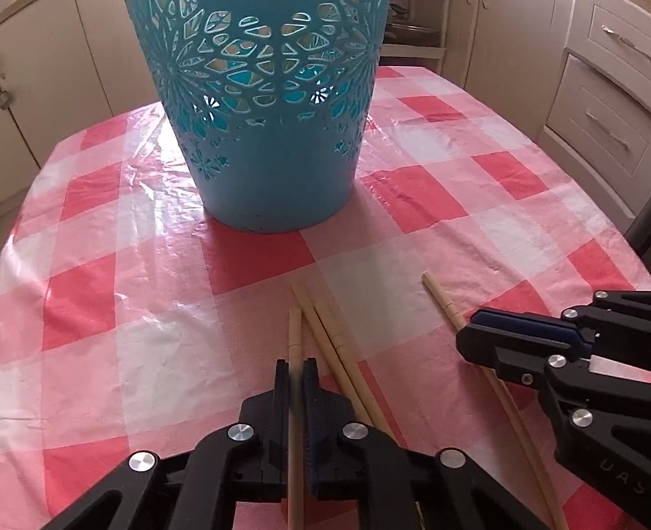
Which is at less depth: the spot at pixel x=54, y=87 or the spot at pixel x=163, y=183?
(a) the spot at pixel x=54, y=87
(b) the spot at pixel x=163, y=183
b
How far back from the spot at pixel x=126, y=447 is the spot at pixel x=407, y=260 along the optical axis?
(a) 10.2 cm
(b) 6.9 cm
b
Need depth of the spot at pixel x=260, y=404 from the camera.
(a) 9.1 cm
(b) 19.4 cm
a
